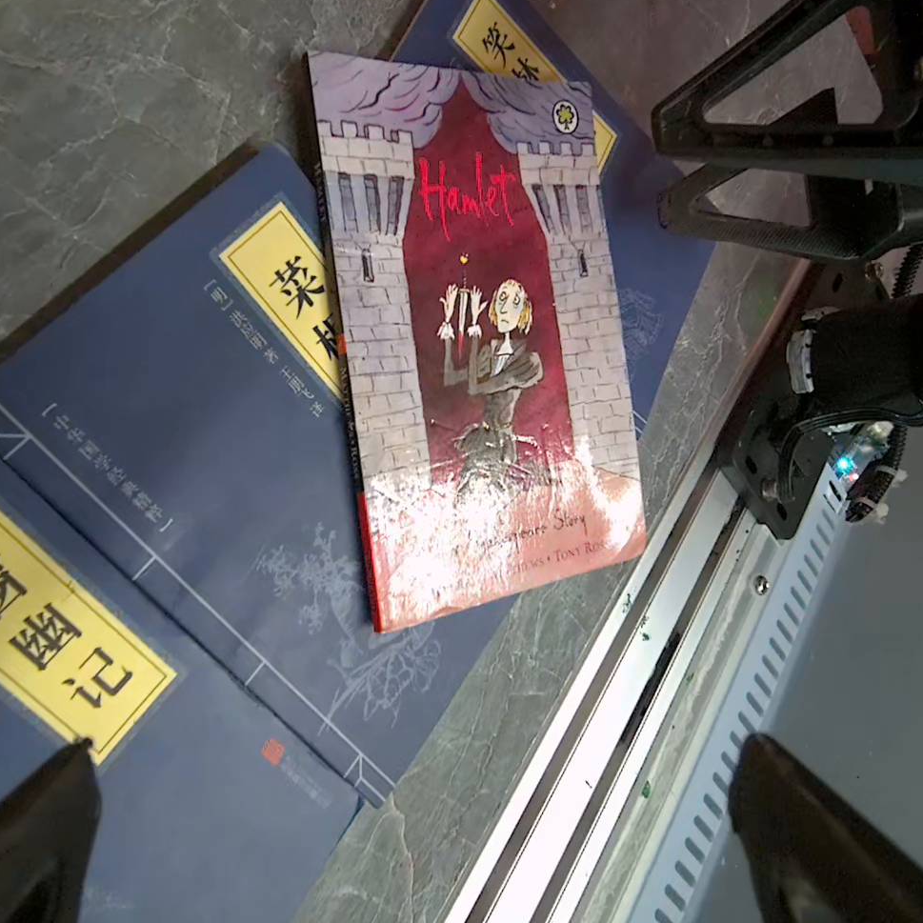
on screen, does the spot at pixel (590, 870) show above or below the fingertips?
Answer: below
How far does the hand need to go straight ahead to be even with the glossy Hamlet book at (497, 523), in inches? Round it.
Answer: 6
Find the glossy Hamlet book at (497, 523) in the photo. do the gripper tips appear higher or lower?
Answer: lower
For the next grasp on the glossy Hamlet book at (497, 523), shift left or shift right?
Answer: right
